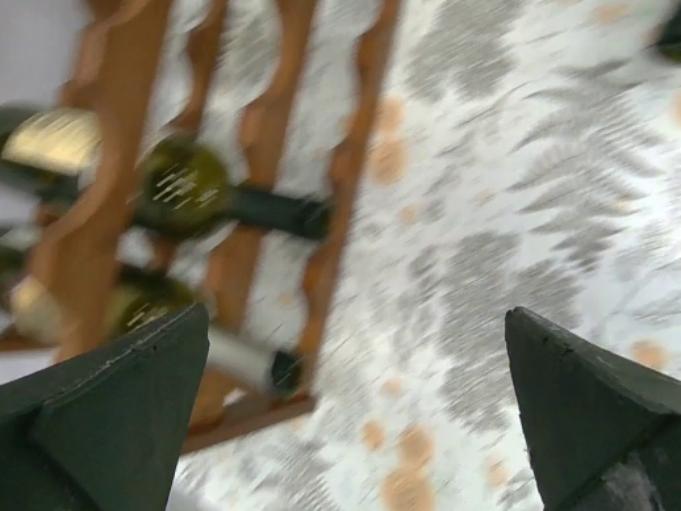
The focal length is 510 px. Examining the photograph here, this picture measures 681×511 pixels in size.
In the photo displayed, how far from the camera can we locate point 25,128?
0.374 meters

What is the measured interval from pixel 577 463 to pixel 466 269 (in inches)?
12.22

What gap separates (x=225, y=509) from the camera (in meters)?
0.513

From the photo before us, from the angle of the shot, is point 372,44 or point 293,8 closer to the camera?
point 293,8

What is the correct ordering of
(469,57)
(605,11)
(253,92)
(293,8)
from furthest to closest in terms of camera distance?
1. (253,92)
2. (469,57)
3. (605,11)
4. (293,8)

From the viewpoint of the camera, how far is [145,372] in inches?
4.28

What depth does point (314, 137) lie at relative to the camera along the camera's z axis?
48.6cm

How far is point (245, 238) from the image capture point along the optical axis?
342 mm

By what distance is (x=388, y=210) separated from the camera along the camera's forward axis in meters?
0.441

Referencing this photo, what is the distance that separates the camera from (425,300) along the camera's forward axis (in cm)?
41.9

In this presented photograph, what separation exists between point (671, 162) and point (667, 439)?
0.332 metres

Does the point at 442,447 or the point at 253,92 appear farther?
the point at 253,92

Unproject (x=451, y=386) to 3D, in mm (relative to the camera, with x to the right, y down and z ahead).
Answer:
(88, 104, 404)

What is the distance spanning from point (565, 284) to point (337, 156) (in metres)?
0.203

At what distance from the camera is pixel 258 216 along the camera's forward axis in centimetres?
32.0

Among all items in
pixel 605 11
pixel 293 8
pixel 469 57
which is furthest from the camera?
pixel 469 57

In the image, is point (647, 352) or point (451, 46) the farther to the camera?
point (451, 46)

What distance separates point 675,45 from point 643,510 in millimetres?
321

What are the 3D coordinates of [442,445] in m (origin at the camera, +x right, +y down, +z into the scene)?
(0.081, 0.152, 0.405)

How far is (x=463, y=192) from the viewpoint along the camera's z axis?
0.409 meters

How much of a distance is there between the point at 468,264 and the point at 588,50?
0.595 ft

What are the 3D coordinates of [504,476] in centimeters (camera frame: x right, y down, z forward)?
(12.3, 16.6, 37.9)

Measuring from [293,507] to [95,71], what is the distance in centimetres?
40.2
